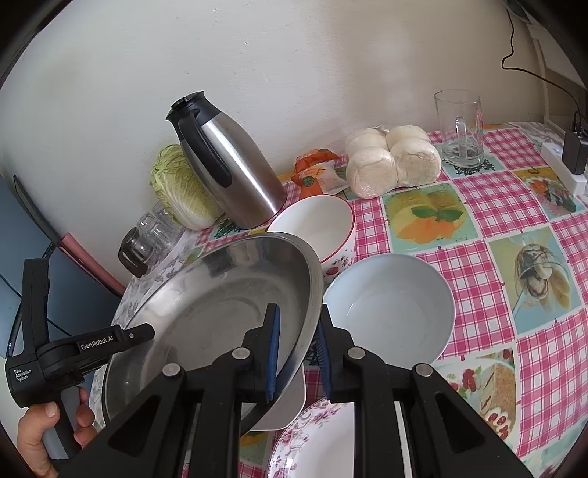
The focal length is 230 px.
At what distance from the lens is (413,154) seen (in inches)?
9.78

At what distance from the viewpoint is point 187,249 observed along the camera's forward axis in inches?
20.02

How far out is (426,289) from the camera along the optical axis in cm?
16.7

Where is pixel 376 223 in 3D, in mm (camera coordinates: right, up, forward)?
(112, 39, 286)

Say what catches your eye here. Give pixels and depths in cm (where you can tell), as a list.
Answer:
- floral plate (312, 441): 14.9 cm
- glass mug (459, 129)
- basin (221, 294)
- pale blue bowl (390, 305): 18.9 cm
- power strip (562, 169)
- red-rimmed white bowl (316, 221): 30.2 cm

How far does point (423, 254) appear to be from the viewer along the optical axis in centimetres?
22.8

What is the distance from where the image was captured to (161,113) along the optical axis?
16.73 inches

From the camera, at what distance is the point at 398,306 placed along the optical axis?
0.603 feet

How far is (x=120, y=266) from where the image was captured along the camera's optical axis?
1.094m

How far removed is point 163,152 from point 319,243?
37.2 centimetres

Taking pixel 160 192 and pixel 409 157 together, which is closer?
pixel 409 157

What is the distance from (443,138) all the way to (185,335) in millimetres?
455

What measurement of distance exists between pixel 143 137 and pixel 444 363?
0.781m

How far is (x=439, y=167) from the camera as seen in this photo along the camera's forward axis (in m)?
0.255

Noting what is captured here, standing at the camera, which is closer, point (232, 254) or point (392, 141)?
point (232, 254)

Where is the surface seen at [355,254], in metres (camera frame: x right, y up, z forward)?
(0.079, -0.002, 0.274)

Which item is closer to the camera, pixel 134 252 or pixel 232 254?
pixel 232 254

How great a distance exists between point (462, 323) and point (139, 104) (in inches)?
30.29
